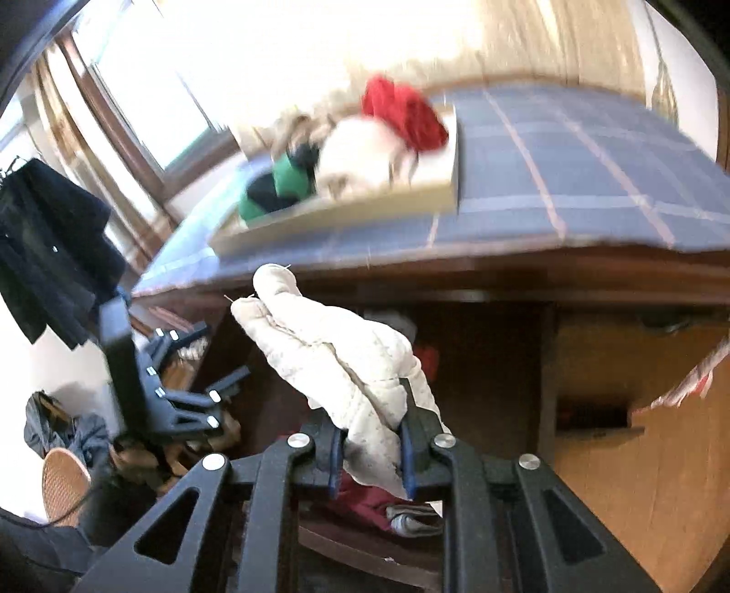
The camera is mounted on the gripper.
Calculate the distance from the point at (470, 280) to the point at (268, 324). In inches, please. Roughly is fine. 6 inches.
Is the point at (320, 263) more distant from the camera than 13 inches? No.
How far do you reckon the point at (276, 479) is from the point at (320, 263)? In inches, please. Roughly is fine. 7 inches.
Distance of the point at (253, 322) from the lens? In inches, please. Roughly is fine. 4 inches.
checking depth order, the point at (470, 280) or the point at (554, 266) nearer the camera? The point at (554, 266).
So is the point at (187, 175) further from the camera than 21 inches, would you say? Yes.
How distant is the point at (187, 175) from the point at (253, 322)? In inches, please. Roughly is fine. 50 inches.
